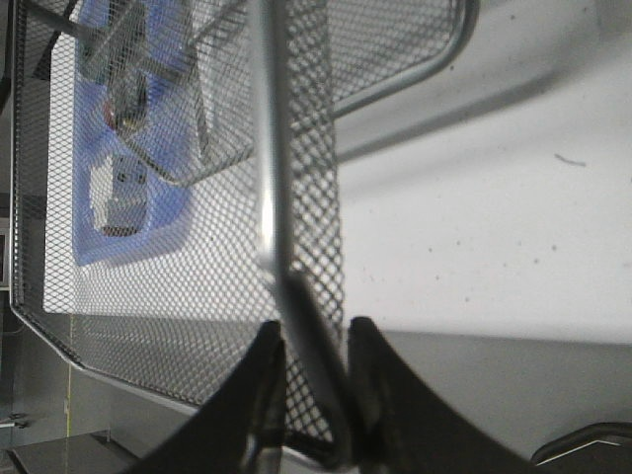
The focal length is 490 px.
Between the point at (113, 158) and the point at (186, 134), the more distant from the lens is the point at (113, 158).
The point at (469, 330) lies at roughly 19.4 centimetres from the camera.
The straight-line distance between the point at (325, 456) and the point at (316, 146) is 5.6 centimetres.
